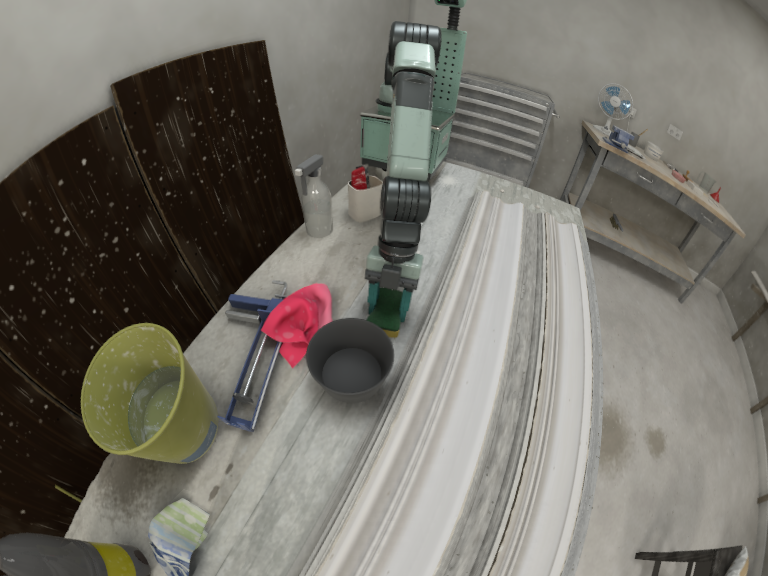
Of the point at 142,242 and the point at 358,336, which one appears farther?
the point at 142,242

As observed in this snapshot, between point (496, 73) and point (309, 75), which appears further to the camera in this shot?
point (496, 73)

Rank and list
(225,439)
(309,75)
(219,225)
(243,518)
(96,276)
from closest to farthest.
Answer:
(243,518)
(225,439)
(96,276)
(219,225)
(309,75)

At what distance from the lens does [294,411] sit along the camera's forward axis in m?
0.46

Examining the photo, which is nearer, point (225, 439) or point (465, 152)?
point (225, 439)

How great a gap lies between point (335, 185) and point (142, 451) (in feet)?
5.81

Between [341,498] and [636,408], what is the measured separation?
5.452 feet

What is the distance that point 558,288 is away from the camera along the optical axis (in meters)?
0.63

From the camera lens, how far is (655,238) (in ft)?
6.00

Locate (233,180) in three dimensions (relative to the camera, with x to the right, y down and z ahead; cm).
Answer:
(-53.0, -37.9, 90.9)

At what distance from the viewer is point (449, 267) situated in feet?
2.19

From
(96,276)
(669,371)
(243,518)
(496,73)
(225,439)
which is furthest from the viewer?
(496,73)

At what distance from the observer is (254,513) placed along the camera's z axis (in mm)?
331

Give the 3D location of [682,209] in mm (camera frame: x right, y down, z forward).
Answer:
(2066, -543, 1259)

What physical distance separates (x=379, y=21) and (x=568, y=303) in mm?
1961

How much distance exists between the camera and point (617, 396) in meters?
1.17

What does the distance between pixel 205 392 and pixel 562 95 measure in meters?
2.62

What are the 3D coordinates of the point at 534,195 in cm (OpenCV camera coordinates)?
(58.4, -35.9, 101.4)

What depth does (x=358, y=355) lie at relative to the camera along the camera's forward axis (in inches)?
20.84

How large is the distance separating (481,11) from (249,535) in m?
2.81

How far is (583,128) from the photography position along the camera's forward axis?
5.662 feet

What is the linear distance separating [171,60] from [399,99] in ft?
2.46

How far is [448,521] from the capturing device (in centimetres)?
31.7
